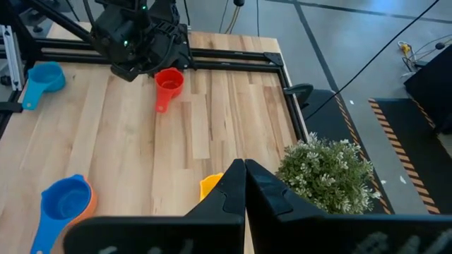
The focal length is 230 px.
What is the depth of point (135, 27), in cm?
42.2
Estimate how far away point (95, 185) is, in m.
0.495
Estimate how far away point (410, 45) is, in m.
2.751
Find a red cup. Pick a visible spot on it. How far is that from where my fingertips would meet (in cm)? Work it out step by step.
Where the fingertips would meet: at (246, 167), depth ~ 10.9 cm
Red cup: at (168, 77), depth ~ 65.0 cm
Ahead = object depth - fingertip depth = 65.0 - 10.9 = 54.1 cm
Right of the fingertips ~ -16.9 cm
Down from the fingertips ~ -16.4 cm
Straight-line distance = sqrt(ahead**2 + right**2 + down**2) = sqrt(54.1**2 + (-16.9)**2 + (-16.4)**2) = 59.0 cm
